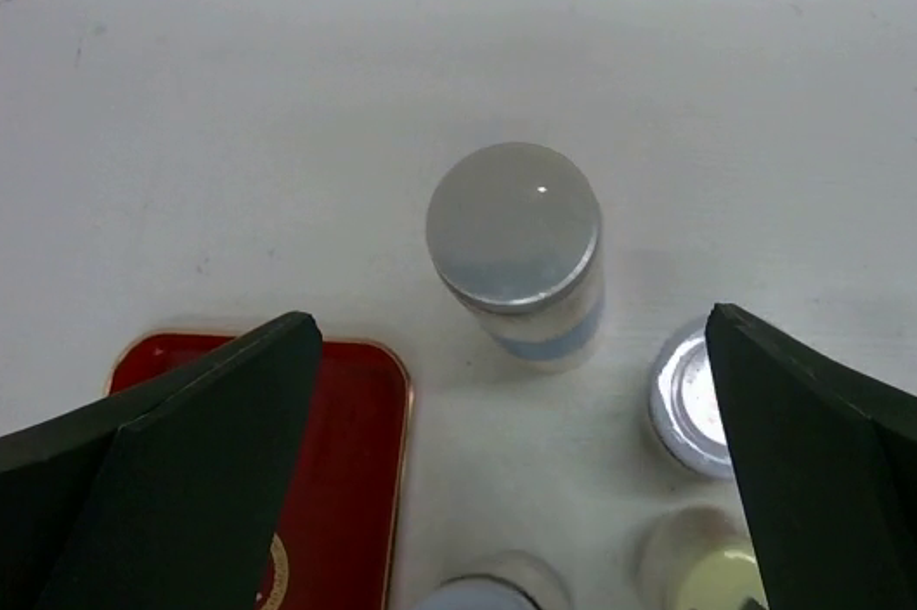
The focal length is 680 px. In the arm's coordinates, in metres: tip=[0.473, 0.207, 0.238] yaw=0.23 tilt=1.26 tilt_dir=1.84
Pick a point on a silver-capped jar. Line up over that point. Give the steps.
Silver-capped jar: pixel (513, 217)
Spot straight below the gripper: (577, 432)
Error right in the picture ≈ -0.007 m
Error up in the picture ≈ 0.052 m
Picture right, in the arm's axes = (cos(yaw), sin(yaw)) = (cos(0.23), sin(0.23)) = (0.974, 0.228)
Picture up, in the arm's axes = (-sin(yaw), cos(yaw)) = (-0.228, 0.974)
Move = error right · picture right + error up · picture up = -0.007 · (0.974, 0.228) + 0.052 · (-0.228, 0.974) = (-0.019, 0.049) m
Goal = tip + move = (0.473, 0.207) + (-0.019, 0.049) = (0.454, 0.256) m
Distance to move = √((-0.019)² + 0.049²) = 0.053 m
Lined up already (within 0.02 m)? 0.053 ≥ 0.02, so no
